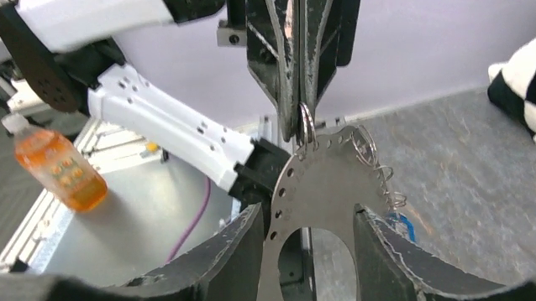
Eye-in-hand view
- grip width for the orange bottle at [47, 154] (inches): 3.2
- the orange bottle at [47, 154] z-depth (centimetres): 61.4
